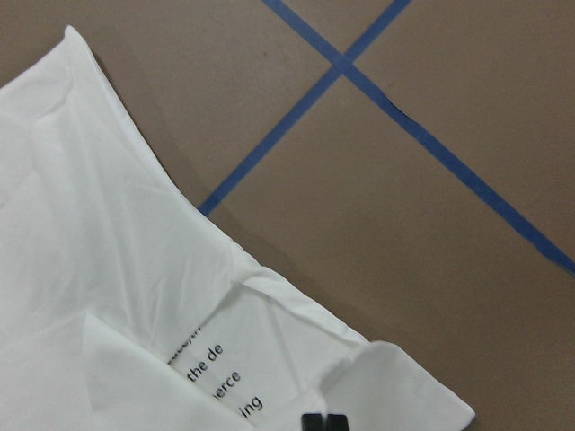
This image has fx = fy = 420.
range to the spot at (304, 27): 322 millimeters
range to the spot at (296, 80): 319 millimeters
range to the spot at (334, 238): 300 millimeters
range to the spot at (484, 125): 286 millimeters
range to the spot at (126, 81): 350 millimeters
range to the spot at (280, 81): 321 millimeters
